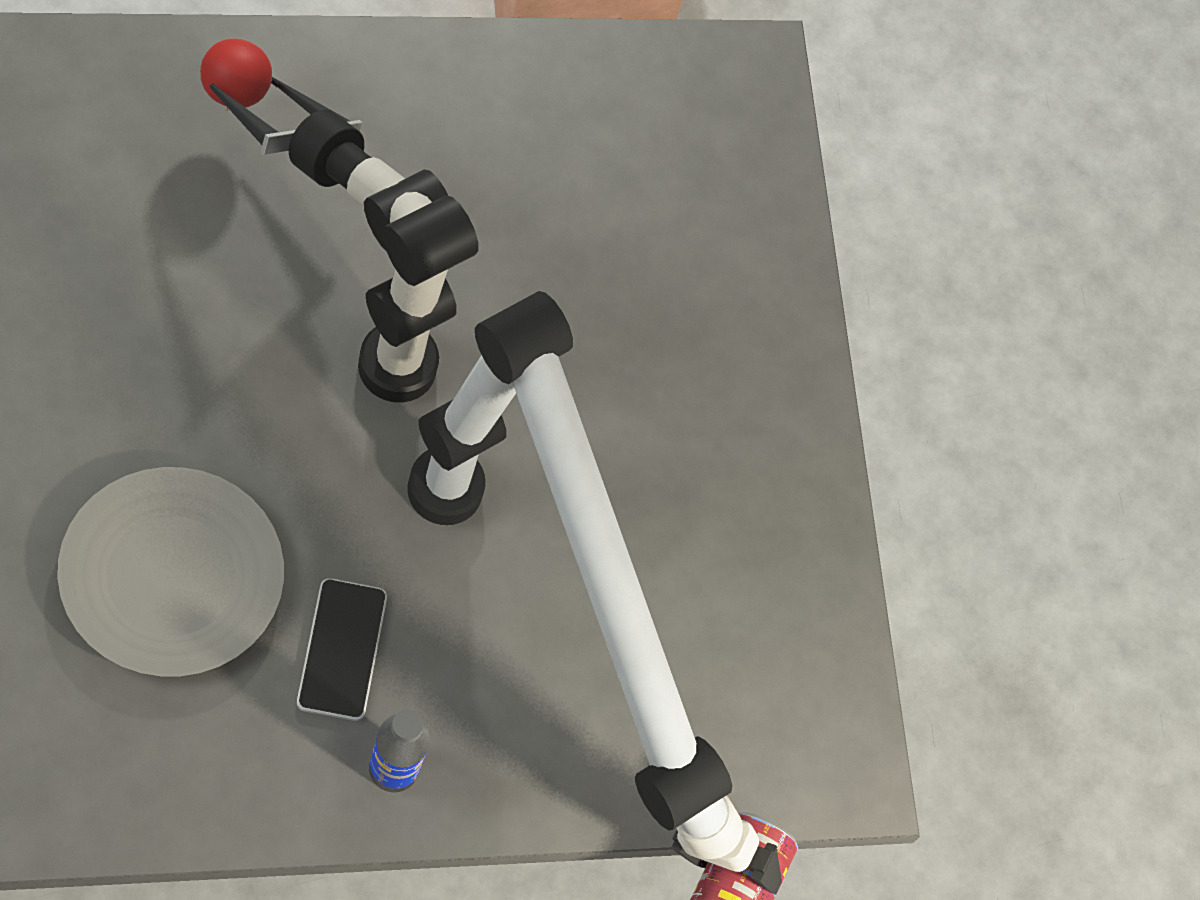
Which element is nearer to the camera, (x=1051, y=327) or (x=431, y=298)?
(x=431, y=298)

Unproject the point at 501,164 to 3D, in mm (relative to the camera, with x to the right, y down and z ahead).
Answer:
(-112, -323, 2919)

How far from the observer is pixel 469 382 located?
2448mm

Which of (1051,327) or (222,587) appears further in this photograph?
(1051,327)

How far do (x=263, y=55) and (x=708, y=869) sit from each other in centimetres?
99.3

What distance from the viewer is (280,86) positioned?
9.220 ft

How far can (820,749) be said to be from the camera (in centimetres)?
270.2

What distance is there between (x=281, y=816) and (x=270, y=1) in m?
1.740

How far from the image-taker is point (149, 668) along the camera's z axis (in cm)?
259.8

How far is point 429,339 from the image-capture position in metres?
2.778

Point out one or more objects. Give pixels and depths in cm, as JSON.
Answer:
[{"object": "bottle", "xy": [399, 751], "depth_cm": 250.2}, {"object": "plate", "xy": [170, 571], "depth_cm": 265.8}]

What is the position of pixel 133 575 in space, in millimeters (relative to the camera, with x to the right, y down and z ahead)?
(-480, 129, 2650)

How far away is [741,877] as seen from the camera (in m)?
2.504

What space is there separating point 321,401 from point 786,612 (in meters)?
0.547

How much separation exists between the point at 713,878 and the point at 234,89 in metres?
0.980

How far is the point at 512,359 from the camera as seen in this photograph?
2.293 m

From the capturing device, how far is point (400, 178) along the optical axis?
2661 mm

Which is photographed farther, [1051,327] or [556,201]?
[1051,327]
